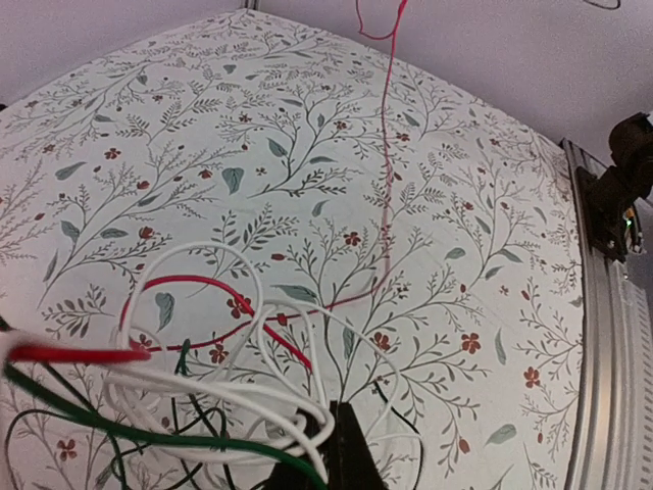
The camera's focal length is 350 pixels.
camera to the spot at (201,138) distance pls In camera coordinates, the spot at (201,138) has a depth of 31.7 cm.
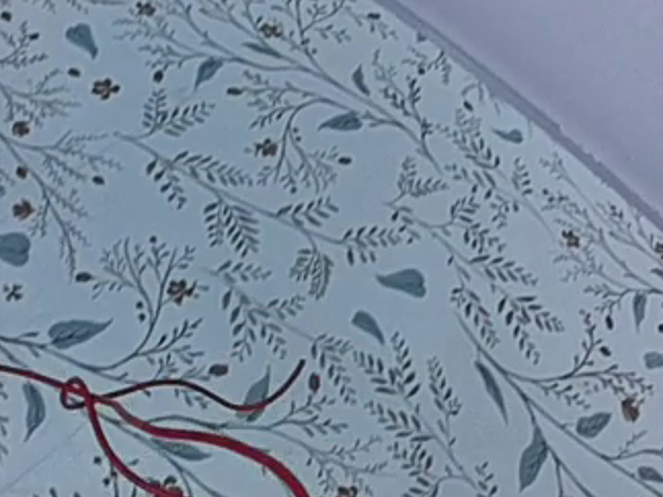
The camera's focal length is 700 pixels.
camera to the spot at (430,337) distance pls In camera coordinates, the spot at (430,337) has a depth of 39.8 cm.
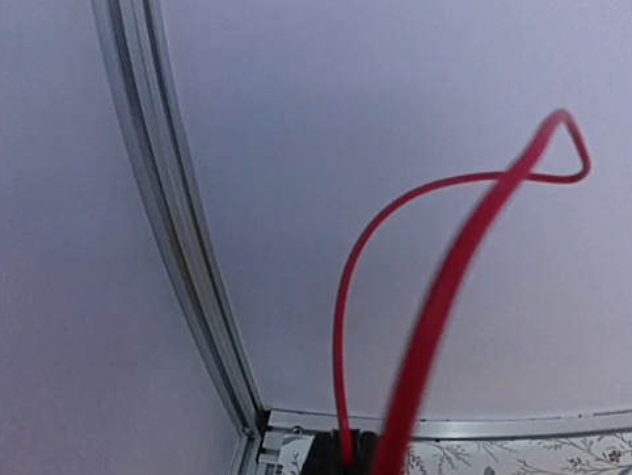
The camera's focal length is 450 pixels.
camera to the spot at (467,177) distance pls In camera coordinates, the spot at (467,177) has a depth of 28.4 cm.
